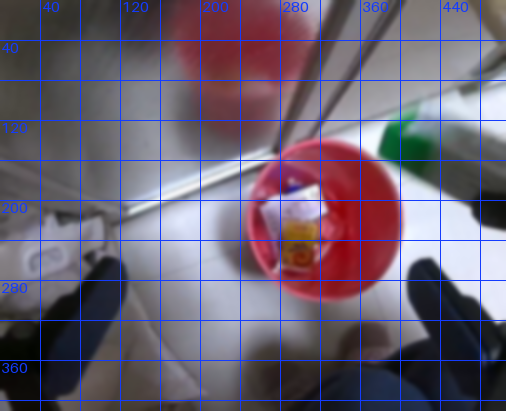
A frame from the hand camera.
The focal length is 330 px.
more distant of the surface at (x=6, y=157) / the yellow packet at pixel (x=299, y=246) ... the yellow packet at pixel (x=299, y=246)
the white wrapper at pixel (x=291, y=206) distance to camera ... 55.4 cm
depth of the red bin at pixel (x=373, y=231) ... 46.6 cm
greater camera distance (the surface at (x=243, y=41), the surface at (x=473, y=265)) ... the surface at (x=473, y=265)
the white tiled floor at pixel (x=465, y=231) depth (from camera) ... 63.8 cm
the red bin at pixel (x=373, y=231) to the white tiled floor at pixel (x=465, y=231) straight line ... 34.9 cm
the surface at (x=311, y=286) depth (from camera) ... 46.7 cm
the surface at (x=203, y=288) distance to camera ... 58.6 cm
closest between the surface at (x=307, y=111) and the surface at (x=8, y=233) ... the surface at (x=8, y=233)
